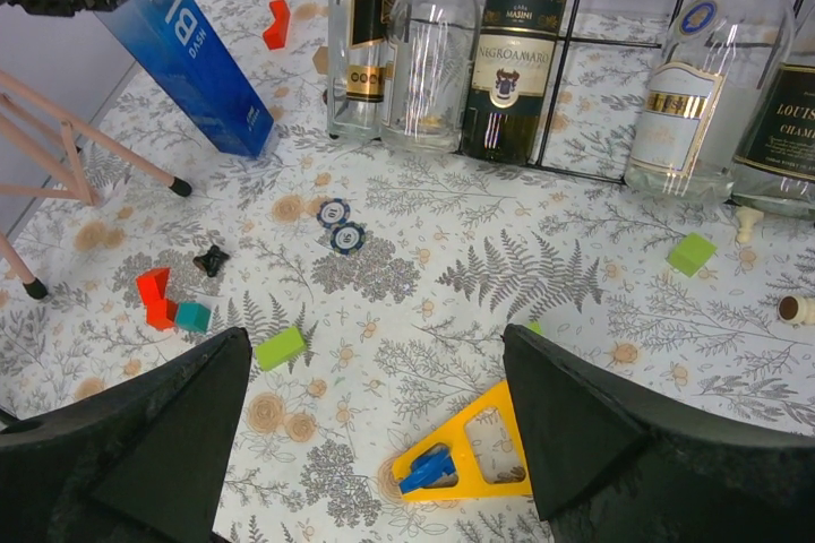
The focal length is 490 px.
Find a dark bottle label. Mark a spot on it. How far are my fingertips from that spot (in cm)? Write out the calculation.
Where the fingertips would meet: at (375, 337), depth ~ 14.9 cm
Dark bottle label: at (798, 141), depth ~ 37.9 cm
Forward = object depth - fingertip depth = 37.9 - 14.9 = 23.0 cm
Right of the fingertips ~ 33.0 cm
Down from the fingertips ~ -12.4 cm
Straight-line distance = sqrt(forward**2 + right**2 + down**2) = sqrt(23.0**2 + 33.0**2 + (-12.4)**2) = 42.1 cm
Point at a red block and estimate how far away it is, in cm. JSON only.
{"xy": [152, 282], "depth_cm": 55.9}
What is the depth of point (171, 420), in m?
0.095
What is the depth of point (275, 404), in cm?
48.5
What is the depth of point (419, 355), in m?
0.473
